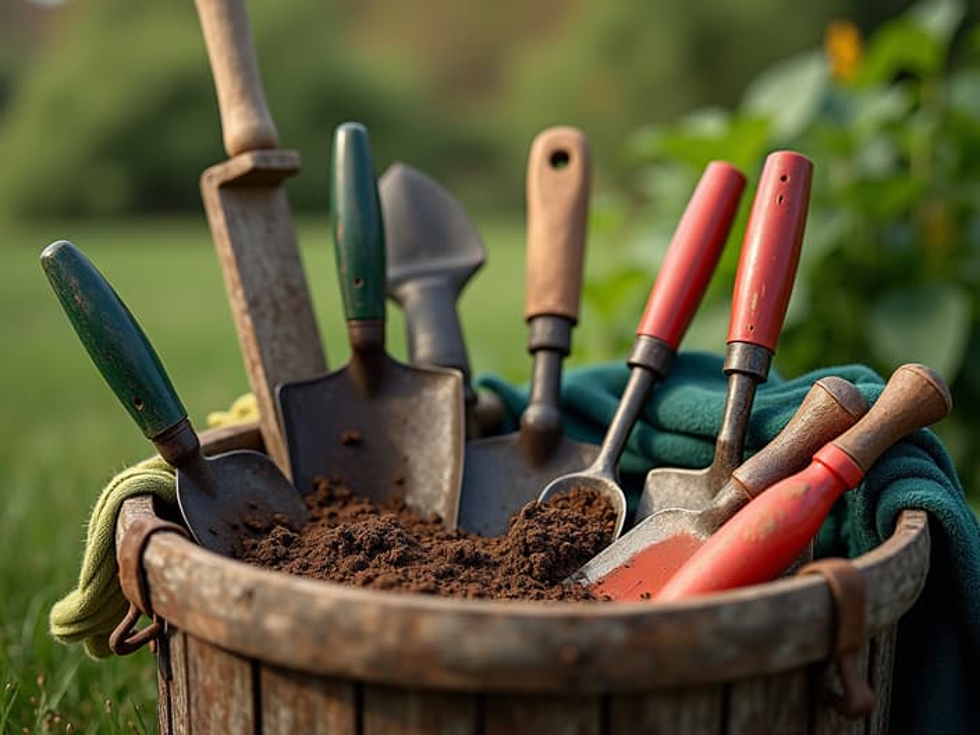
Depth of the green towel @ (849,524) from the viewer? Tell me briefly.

I'd estimate 88.4 cm.

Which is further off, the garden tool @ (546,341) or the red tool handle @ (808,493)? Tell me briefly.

Looks like the garden tool.

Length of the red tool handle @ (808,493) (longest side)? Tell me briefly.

Approximately 17.1 cm.

